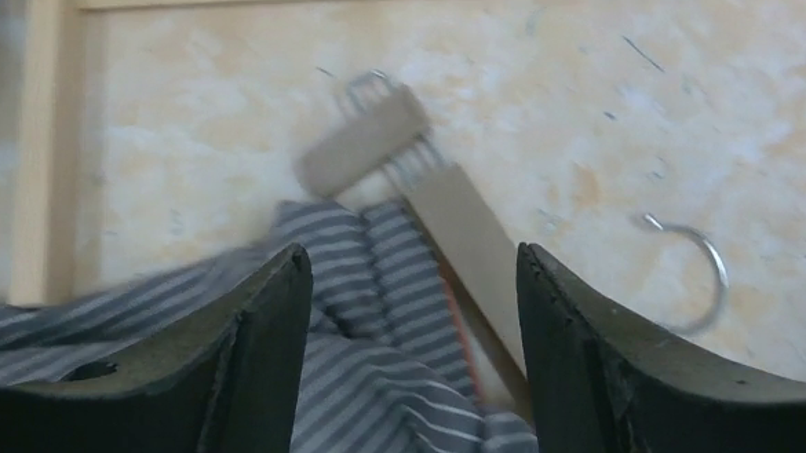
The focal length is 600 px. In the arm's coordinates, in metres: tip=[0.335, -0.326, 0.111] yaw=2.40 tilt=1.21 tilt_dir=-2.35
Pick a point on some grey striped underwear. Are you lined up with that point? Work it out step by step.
Grey striped underwear: pixel (401, 448)
Going straight down, the gripper lands at: (394, 307)
Gap right in the picture: about 0.001 m
Gap up in the picture: about -0.049 m
Picture right, in the arm's axes = (cos(yaw), sin(yaw)) = (cos(2.40), sin(2.40)) = (-0.737, 0.675)
Picture up, in the arm's axes = (-sin(yaw), cos(yaw)) = (-0.675, -0.737)
Move = gap right * picture right + gap up * picture up = 0.001 * (-0.737, 0.675) + (-0.049) * (-0.675, -0.737) = (0.032, 0.037) m
Target = tip + move = (0.335, -0.326) + (0.032, 0.037) = (0.367, -0.289) m
Distance to move = sqrt(0.032^2 + 0.037^2) = 0.049 m
Lined up (within 0.02 m)? 0.049 >= 0.02, so no
